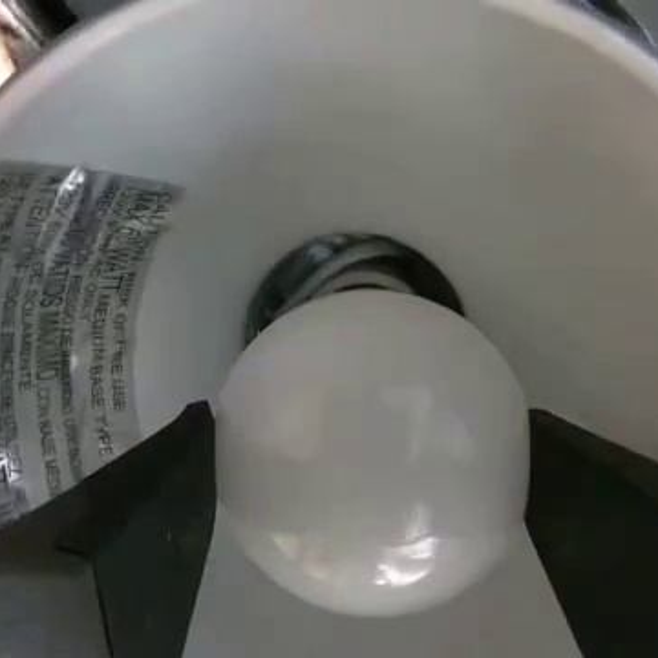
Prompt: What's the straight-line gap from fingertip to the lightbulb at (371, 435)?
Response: My estimate: 1.9 centimeters.

